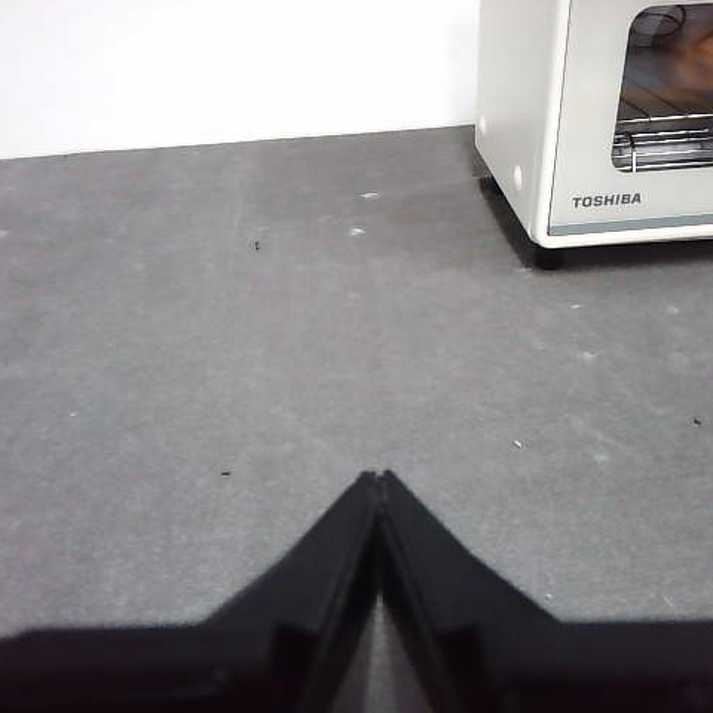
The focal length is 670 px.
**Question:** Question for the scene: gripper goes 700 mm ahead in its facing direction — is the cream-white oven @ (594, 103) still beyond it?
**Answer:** nope

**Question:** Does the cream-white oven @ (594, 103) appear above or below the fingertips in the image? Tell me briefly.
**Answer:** In the image, the cream-white oven @ (594, 103) is above the fingertips.

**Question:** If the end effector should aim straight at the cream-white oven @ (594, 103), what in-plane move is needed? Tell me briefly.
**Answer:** Adjust 118 mm right and 72 mm up.

